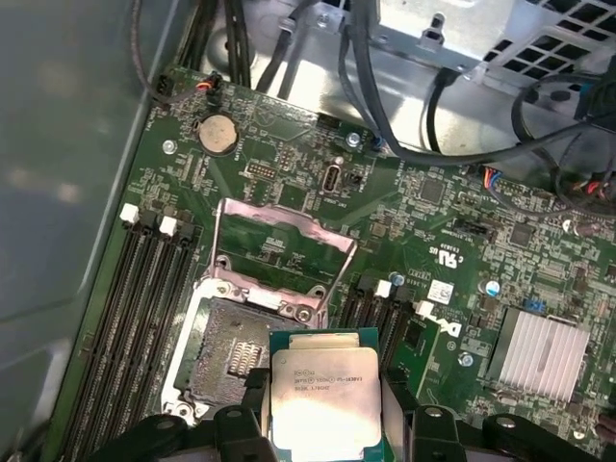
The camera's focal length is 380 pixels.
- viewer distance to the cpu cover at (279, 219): 0.210 meters
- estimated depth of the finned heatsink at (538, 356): 0.209 meters
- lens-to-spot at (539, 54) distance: 0.202 meters
